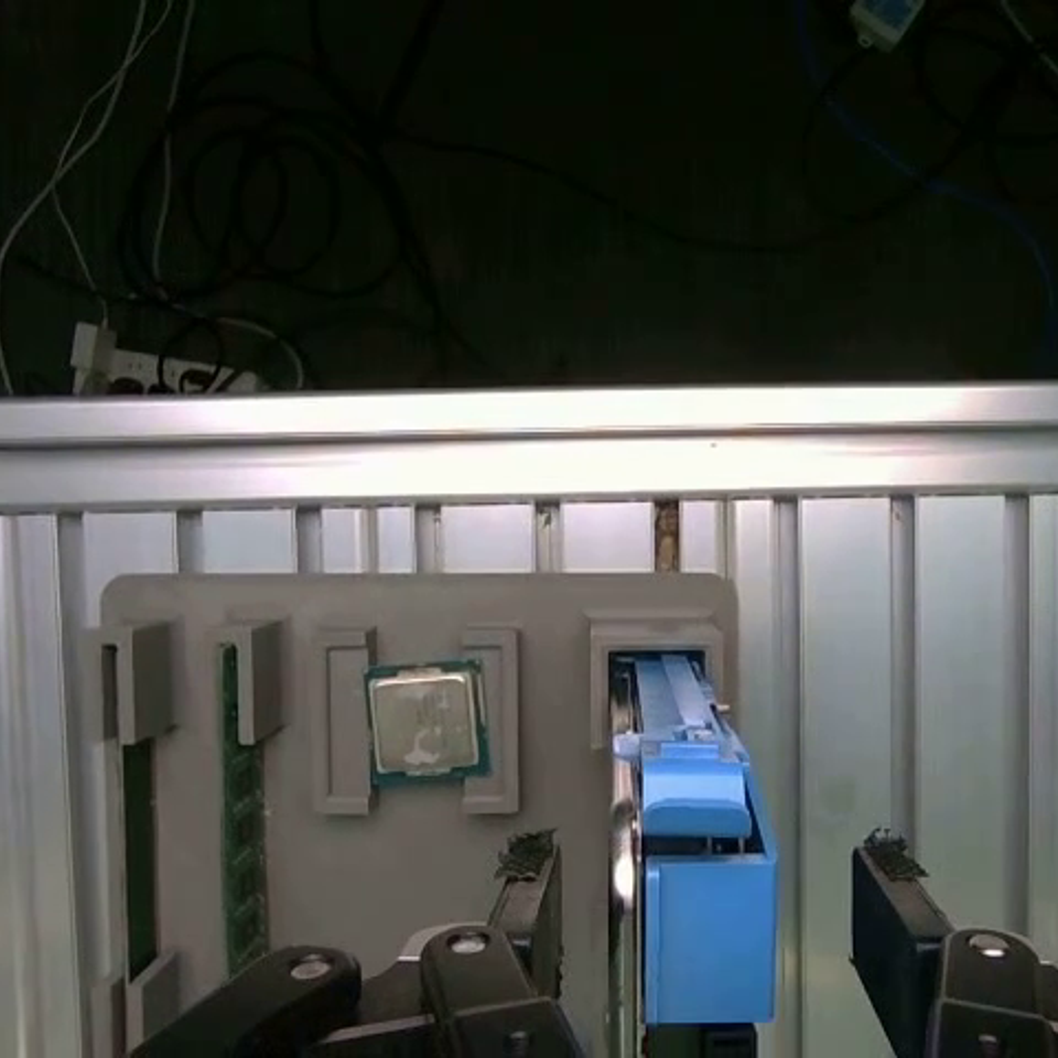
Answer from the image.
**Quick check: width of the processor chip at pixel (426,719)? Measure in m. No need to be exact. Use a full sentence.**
To fit around the processor chip at pixel (426,719), the fingers should spread 0.04 meters.

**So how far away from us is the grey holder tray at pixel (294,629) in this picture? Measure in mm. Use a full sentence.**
The depth of the grey holder tray at pixel (294,629) is 281 millimeters.

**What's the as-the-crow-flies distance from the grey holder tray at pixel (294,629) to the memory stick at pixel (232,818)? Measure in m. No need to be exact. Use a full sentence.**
As the crow flies, the grey holder tray at pixel (294,629) to the memory stick at pixel (232,818) is 0.06 meters.

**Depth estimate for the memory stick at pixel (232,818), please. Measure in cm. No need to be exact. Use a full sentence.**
The memory stick at pixel (232,818) lies at roughly 26 centimeters from the camera.

